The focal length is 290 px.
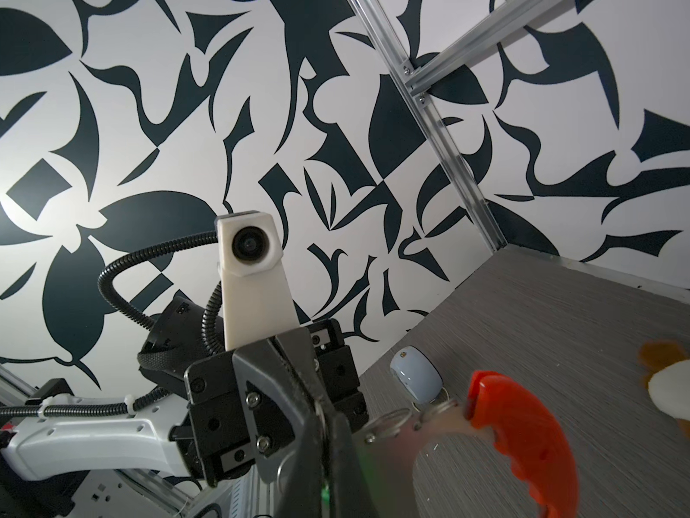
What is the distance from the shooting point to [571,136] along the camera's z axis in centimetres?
43.4

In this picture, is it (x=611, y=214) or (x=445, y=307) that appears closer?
(x=611, y=214)

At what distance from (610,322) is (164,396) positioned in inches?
23.30

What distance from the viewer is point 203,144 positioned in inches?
22.28

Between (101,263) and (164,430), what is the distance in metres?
0.475

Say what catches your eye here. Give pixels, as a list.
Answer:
- brown-and-white plush toy [689, 394]

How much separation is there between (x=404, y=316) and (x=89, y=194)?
0.740 m

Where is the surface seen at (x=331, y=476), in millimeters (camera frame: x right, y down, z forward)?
(-3, 47, 66)

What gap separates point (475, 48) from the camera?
0.426 metres

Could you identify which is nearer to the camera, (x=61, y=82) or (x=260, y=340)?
(x=260, y=340)

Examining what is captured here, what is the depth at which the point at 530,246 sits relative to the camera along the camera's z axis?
674 millimetres

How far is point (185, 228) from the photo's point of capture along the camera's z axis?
1.942 ft

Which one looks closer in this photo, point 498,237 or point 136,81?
point 136,81

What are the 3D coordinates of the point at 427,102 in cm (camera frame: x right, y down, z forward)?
(17.3, -31.2, 63.2)

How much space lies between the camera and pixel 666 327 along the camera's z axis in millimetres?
398

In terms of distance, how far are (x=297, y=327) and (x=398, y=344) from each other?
1.820ft

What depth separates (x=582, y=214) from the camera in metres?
0.504

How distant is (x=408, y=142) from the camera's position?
66.8 cm
